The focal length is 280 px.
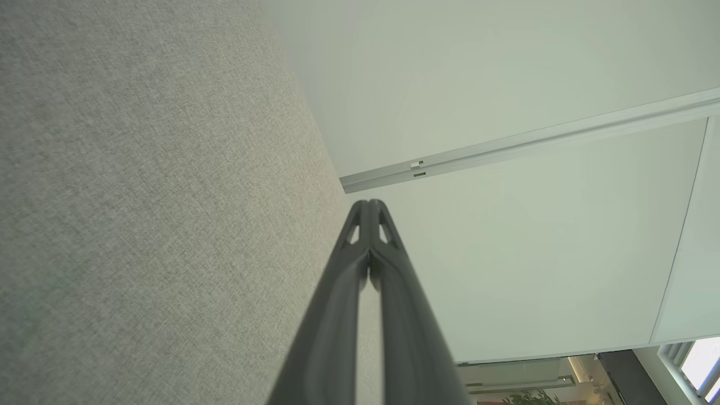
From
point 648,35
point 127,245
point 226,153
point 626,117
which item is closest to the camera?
point 127,245

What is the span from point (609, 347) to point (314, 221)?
1383 millimetres

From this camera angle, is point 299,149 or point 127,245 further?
point 299,149

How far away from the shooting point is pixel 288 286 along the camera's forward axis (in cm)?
26.0

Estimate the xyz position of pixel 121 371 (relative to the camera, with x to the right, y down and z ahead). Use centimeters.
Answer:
(-11.8, 8.8, 12.8)

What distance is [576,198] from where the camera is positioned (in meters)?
0.81

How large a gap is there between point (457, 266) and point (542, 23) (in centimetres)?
75.0

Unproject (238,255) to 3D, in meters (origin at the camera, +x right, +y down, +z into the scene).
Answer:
(-0.094, 0.048, 0.210)

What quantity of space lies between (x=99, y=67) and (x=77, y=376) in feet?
0.51

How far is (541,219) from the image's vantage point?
85.2 cm

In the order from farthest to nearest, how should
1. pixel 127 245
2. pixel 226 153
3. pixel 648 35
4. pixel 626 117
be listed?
1. pixel 626 117
2. pixel 648 35
3. pixel 226 153
4. pixel 127 245

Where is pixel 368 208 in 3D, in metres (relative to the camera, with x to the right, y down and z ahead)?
(0.003, 0.005, 0.097)

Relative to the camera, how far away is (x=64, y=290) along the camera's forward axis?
114 mm

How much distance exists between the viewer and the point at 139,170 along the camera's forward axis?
0.503ft

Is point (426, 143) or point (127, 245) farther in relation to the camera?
point (426, 143)

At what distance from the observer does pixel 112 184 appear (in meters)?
0.14

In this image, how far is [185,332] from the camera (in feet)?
0.53

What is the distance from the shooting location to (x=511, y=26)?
1.953 ft

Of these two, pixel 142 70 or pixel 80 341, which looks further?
pixel 142 70

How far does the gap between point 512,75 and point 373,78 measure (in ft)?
1.10

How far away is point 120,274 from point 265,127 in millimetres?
187

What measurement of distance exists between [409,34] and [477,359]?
1.31 m

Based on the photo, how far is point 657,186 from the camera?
0.72 metres
